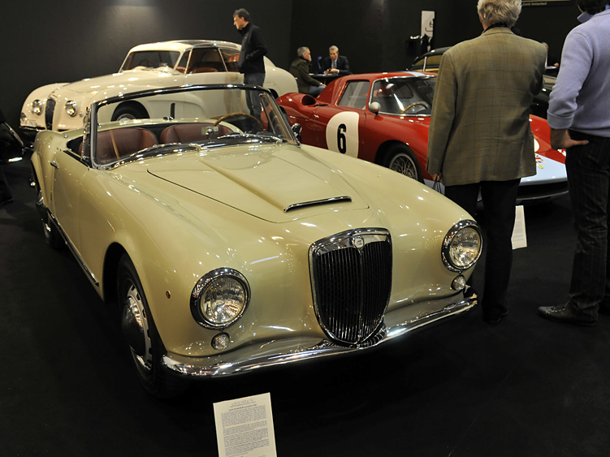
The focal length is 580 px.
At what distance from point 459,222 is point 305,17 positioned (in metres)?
11.9

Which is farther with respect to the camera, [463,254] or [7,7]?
[7,7]

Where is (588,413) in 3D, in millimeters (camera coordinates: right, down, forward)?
(1169, 767, 2505)

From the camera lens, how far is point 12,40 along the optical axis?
29.9 feet

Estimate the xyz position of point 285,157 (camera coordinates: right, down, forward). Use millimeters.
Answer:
(-110, -396, 3226)

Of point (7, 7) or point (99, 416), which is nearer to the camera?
point (99, 416)

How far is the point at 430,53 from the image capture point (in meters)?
11.1

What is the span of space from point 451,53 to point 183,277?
1.82 metres

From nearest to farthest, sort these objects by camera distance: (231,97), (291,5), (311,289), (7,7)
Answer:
1. (311,289)
2. (231,97)
3. (7,7)
4. (291,5)

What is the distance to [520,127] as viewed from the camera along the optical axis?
3059 mm

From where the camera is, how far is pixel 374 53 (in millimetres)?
12950

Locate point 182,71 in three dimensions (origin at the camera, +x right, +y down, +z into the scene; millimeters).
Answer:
(-1691, -2169, 7928)

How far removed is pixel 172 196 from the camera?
2.64 m

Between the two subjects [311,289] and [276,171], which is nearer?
[311,289]

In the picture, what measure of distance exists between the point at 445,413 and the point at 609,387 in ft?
2.60

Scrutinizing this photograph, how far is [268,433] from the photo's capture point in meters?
2.13

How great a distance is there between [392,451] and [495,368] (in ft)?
2.74

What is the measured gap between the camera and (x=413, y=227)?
257cm

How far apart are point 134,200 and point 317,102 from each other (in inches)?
156

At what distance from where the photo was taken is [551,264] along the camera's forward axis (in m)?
4.11

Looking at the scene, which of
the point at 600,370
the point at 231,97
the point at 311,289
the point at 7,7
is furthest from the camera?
the point at 7,7

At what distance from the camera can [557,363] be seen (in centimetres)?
288

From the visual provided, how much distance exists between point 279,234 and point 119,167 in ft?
3.98
